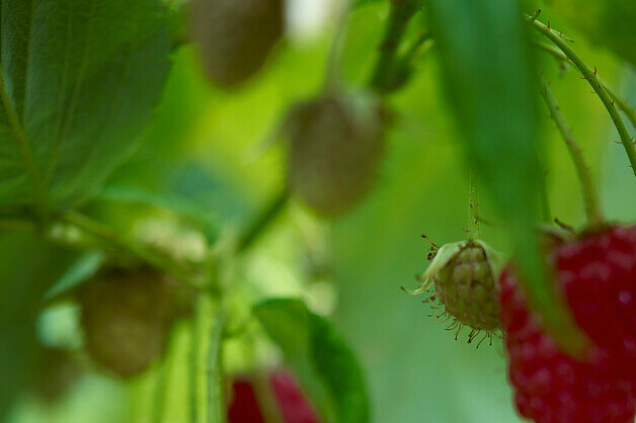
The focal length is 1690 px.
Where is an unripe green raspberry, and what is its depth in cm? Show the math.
Pixel: (333, 150)
Endpoints: (318, 214), (349, 94)
Apparent size = sqrt((349 - 318)**2 + (214 - 94)**2) = 124 px
Real size ~ 1.6 cm
Distance from the camera = focal length * real size / apparent size = 1690 * 1.6 / 124 = 21.8 cm
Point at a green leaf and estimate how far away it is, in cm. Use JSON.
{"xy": [490, 80], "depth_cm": 13.2}
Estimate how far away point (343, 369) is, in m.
0.193
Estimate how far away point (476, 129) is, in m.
0.131
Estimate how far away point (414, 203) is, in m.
0.257
